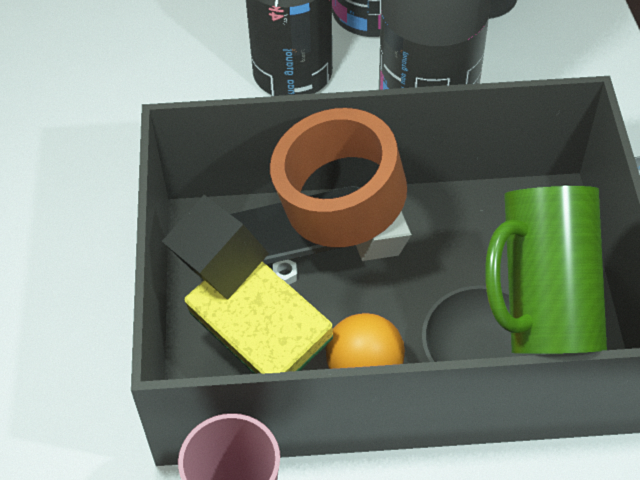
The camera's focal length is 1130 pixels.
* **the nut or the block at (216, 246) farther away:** The nut
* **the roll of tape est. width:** 95 millimetres
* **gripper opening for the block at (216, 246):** 65 millimetres
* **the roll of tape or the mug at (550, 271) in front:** The mug
